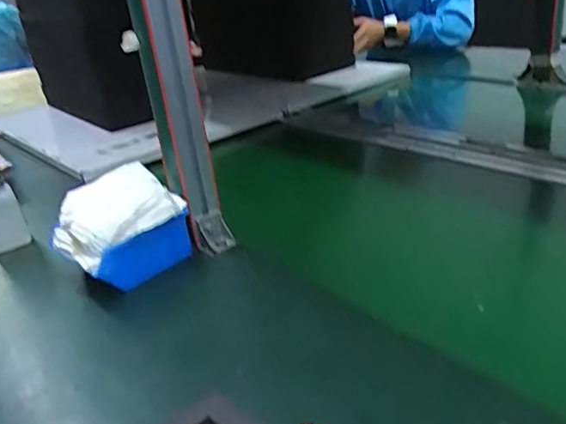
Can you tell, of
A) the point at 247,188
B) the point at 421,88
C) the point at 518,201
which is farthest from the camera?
the point at 421,88

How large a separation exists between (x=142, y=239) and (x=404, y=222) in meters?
1.288

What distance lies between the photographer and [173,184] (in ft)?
2.267

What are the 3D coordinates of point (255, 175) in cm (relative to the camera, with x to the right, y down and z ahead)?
(-6.8, -9.1, 132.9)

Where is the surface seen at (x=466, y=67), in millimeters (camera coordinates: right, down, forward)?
(633, -499, 1812)

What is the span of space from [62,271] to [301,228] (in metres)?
0.899

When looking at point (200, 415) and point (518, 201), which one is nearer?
point (200, 415)

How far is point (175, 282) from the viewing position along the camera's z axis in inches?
25.18

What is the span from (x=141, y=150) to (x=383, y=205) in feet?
2.982

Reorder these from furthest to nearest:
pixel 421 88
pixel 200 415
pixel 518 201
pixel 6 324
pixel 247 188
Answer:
pixel 421 88 → pixel 518 201 → pixel 247 188 → pixel 6 324 → pixel 200 415

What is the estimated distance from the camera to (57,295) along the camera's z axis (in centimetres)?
62.7

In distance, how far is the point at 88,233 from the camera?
601 millimetres

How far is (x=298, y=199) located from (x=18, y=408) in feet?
3.400

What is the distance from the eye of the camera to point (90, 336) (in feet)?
1.838

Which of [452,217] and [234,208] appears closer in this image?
[234,208]

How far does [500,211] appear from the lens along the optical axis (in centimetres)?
168.4

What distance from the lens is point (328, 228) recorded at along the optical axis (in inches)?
60.97

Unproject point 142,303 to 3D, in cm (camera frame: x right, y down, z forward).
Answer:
(-16.0, 10.4, 61.8)

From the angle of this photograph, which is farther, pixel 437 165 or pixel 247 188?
pixel 437 165

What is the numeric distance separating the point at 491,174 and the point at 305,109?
2.362 ft

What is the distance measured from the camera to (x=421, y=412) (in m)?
0.413

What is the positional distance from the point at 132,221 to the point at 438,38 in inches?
57.06

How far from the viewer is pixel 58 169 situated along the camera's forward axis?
1041 millimetres
